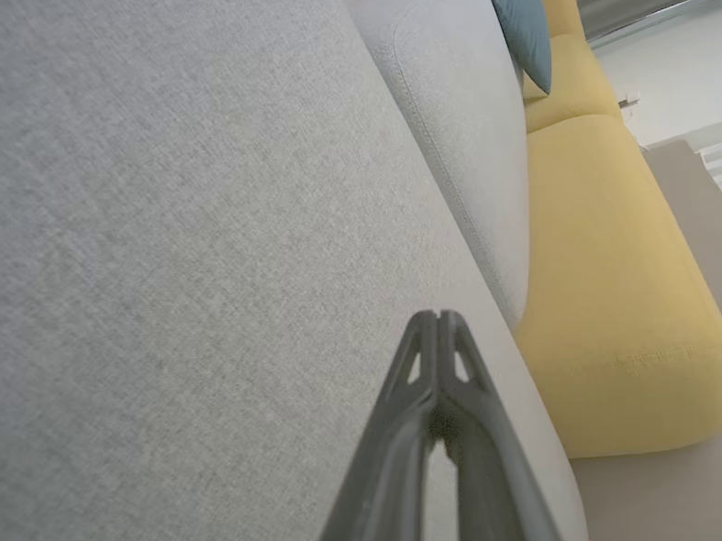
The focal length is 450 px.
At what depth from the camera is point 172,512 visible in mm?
150

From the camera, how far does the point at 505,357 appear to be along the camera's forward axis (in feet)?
1.528

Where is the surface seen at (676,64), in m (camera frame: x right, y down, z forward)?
(1.648, -1.096, 2.124)

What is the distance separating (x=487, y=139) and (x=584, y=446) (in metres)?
0.633

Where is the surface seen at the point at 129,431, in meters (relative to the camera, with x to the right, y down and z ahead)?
(-0.070, 0.049, 0.146)

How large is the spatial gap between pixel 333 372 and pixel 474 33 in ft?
2.898

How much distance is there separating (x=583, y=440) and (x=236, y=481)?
85.5cm

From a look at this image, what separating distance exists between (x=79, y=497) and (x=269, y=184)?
0.457 ft

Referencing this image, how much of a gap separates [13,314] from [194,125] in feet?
0.318

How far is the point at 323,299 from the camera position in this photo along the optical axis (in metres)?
0.229

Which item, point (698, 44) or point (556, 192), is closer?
point (556, 192)

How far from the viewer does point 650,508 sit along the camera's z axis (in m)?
0.752

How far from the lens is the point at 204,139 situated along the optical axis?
0.195m

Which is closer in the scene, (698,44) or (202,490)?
(202,490)

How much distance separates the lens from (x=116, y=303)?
15.2 cm

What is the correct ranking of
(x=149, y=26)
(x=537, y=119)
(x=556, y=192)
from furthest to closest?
(x=537, y=119) > (x=556, y=192) > (x=149, y=26)

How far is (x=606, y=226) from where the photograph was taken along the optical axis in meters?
0.953

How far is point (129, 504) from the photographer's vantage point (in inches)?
5.57

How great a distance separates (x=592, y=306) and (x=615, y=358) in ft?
0.403

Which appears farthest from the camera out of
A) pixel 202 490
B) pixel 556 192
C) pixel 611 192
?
pixel 556 192

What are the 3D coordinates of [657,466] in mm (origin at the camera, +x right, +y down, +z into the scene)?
(592, 396, 798)

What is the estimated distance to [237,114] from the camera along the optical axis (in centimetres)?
21.6

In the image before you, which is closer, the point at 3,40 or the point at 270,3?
the point at 3,40
